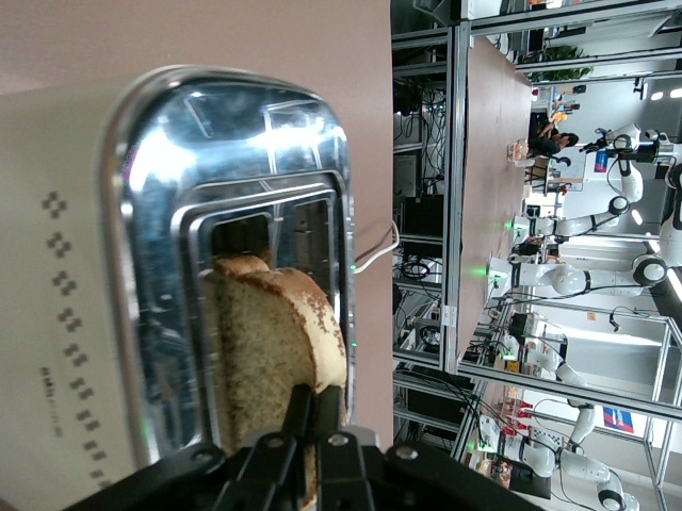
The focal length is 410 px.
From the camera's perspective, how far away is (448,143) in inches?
51.55

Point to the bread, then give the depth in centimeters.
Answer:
(268, 351), 15.4 centimeters

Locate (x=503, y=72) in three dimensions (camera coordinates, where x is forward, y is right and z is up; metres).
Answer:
(1.817, 0.710, 0.819)

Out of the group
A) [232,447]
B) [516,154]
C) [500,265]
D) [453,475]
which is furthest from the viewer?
[516,154]

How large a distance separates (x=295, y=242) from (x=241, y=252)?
42mm

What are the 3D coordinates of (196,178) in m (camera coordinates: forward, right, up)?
(0.137, -0.049, 0.026)

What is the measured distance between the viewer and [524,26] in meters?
1.30

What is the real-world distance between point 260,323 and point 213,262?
0.03 metres

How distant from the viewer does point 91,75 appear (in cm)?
27.6

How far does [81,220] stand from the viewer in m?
0.12

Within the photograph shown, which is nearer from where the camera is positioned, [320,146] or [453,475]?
[453,475]

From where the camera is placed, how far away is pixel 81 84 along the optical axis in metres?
0.27

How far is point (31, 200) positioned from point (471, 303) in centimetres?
168.5

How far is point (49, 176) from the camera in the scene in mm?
127

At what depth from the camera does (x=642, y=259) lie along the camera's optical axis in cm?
167.0

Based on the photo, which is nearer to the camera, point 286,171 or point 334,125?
point 286,171

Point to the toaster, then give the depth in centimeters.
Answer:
(160, 160), 12.5 centimeters

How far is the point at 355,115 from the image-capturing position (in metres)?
0.62

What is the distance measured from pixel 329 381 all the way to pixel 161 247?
74mm
